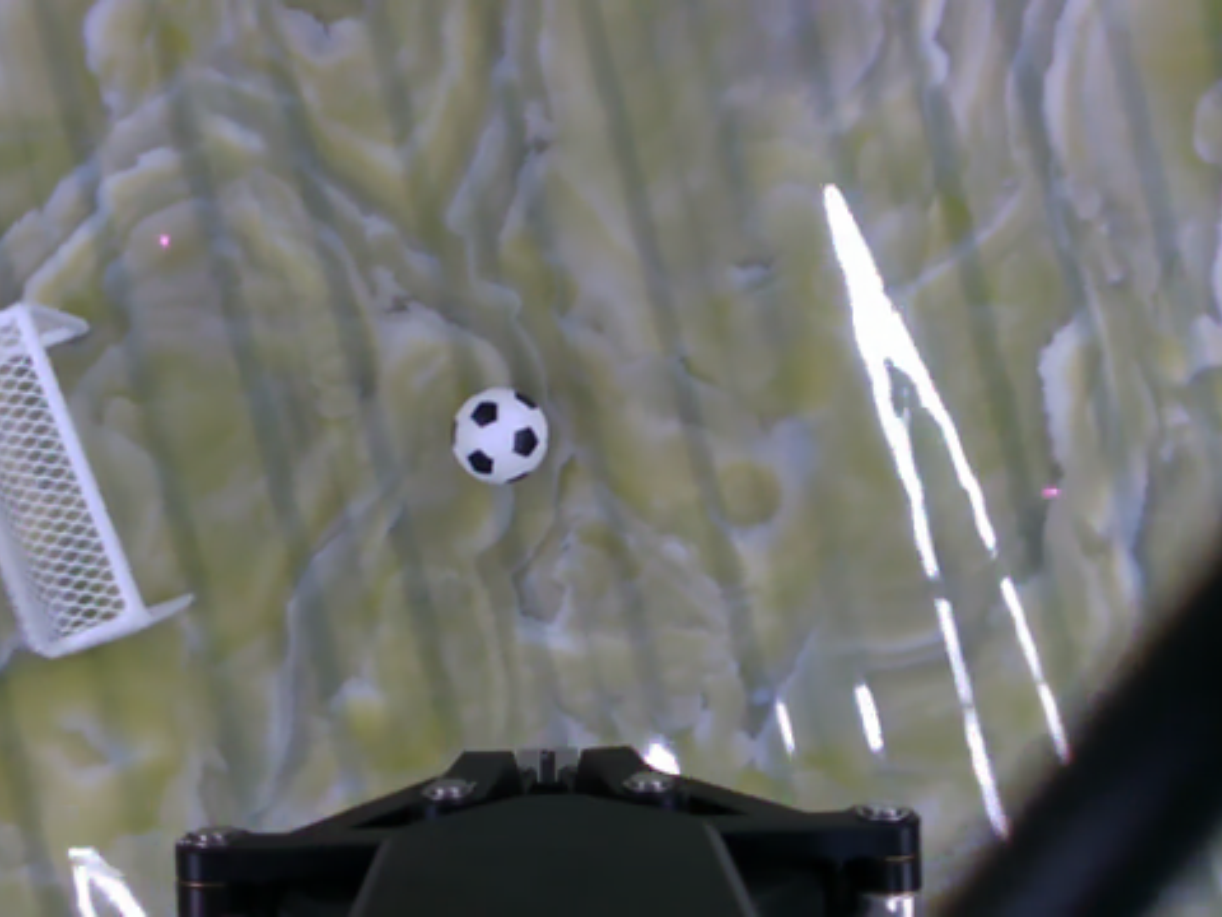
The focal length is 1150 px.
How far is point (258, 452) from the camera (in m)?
0.44
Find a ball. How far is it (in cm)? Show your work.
Pixel: (500, 429)
Opposite edges: (500, 388), (500, 482)
Apparent size = 482 - 388 = 94 px
Actual size ~ 3.4 cm
Depth = focal length * actual size / apparent size = 1150 * 3.4 / 94 = 41.6 cm
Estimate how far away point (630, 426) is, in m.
0.45
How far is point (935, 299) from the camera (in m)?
0.45
